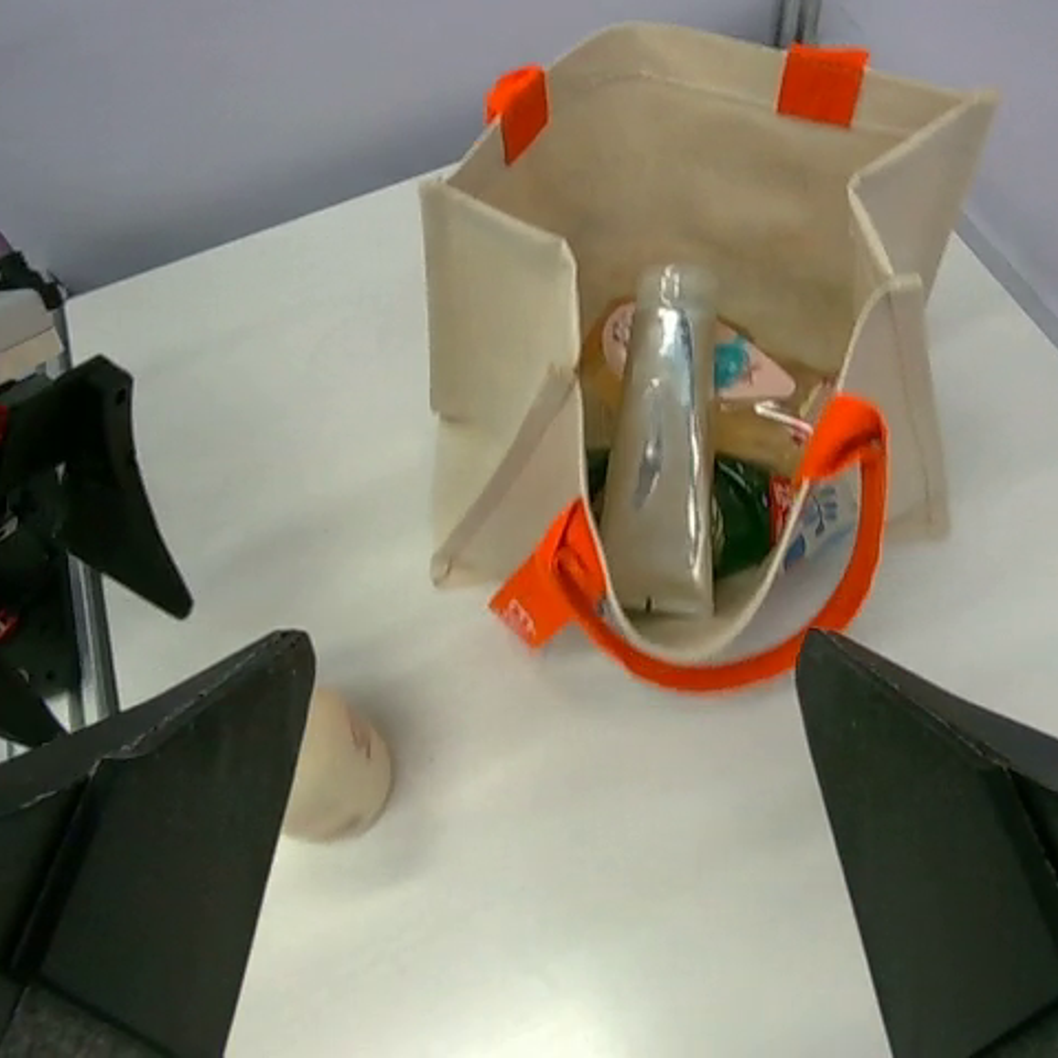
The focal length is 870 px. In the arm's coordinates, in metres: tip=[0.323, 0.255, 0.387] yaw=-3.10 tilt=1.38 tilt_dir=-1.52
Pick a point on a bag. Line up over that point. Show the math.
Bag: at (510, 309)
Spot straight below the gripper: (614, 900)
Error right in the image: about -0.038 m
Error up in the image: about 0.263 m
Image right, in the arm's axes = (cos(yaw), sin(yaw)) = (cos(-3.10), sin(-3.10)) = (-0.999, -0.042)
Image up, in the arm's axes = (-sin(yaw), cos(yaw)) = (0.042, -0.999)
Move = error right * image right + error up * image up = -0.038 * (-0.999, -0.042) + 0.263 * (0.042, -0.999) = (0.049, -0.261) m
New position = tip + move = (0.323, 0.255) + (0.049, -0.261) = (0.372, -0.006) m
Distance to move = sqrt(0.049^2 + (-0.261)^2) = 0.266 m
Lined up already (within 0.02 m)? 0.266 >= 0.02, so no
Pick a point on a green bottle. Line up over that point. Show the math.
Green bottle: at (754, 510)
Spot straight below the gripper: (614, 900)
Error right in the image: about 0.094 m
Error up in the image: about 0.205 m
Image right, in the arm's axes = (cos(yaw), sin(yaw)) = (cos(-3.10), sin(-3.10)) = (-0.999, -0.042)
Image up, in the arm's axes = (-sin(yaw), cos(yaw)) = (0.042, -0.999)
Move = error right * image right + error up * image up = 0.094 * (-0.999, -0.042) + 0.205 * (0.042, -0.999) = (-0.085, -0.209) m
New position = tip + move = (0.323, 0.255) + (-0.085, -0.209) = (0.238, 0.046) m
Distance to move = sqrt((-0.085)^2 + (-0.209)^2) = 0.226 m
Lined up already (within 0.02 m)? 0.226 >= 0.02, so no
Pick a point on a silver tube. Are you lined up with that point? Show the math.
Silver tube: at (662, 439)
Spot straight below the gripper: (614, 900)
Error right in the image: about 0.039 m
Error up in the image: about 0.226 m
Image right, in the arm's axes = (cos(yaw), sin(yaw)) = (cos(-3.10), sin(-3.10)) = (-0.999, -0.042)
Image up, in the arm's axes = (-sin(yaw), cos(yaw)) = (0.042, -0.999)
Move = error right * image right + error up * image up = 0.039 * (-0.999, -0.042) + 0.226 * (0.042, -0.999) = (-0.029, -0.227) m
New position = tip + move = (0.323, 0.255) + (-0.029, -0.227) = (0.294, 0.028) m
Distance to move = sqrt((-0.029)^2 + (-0.227)^2) = 0.229 m
Lined up (within 0.02 m)? 0.229 >= 0.02, so no
